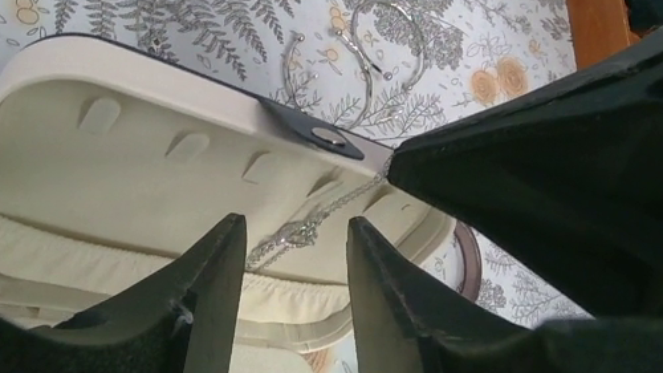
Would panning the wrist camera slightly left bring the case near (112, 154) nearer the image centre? Yes.
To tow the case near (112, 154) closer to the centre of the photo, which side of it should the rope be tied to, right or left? Right.
